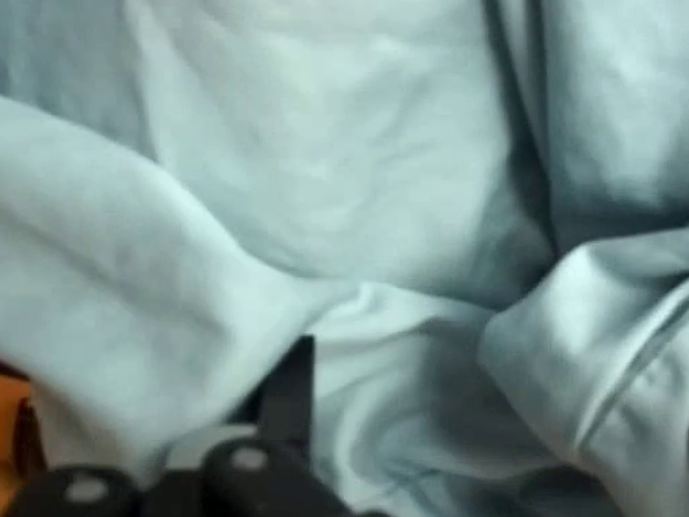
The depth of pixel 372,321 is 6.2 inches.
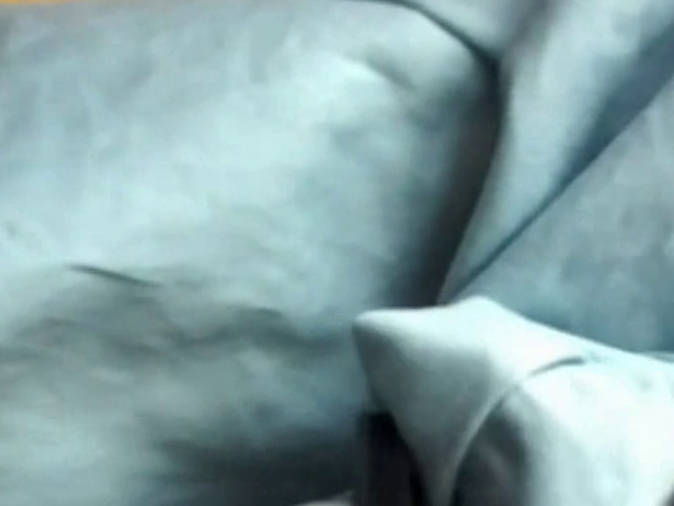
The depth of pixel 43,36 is 6.5 inches.
